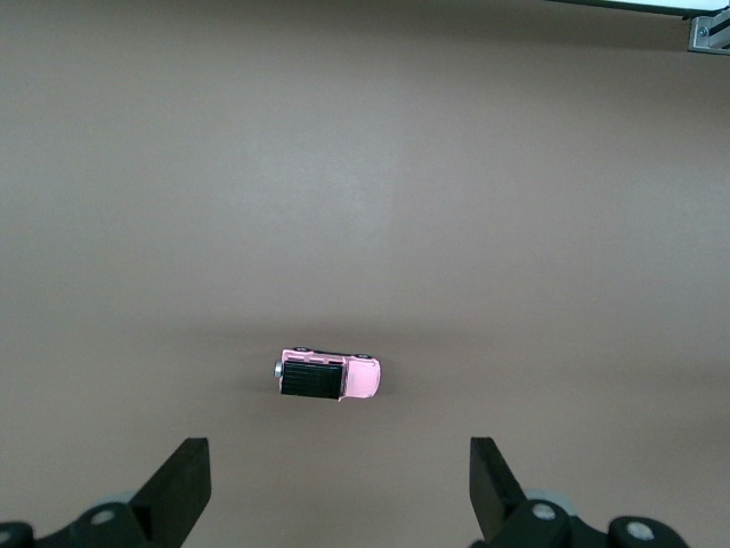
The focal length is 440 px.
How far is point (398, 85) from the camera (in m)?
0.57
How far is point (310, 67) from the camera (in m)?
0.56
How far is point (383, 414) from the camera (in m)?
0.60
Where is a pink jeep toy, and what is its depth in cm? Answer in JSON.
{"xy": [315, 373], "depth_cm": 53.0}
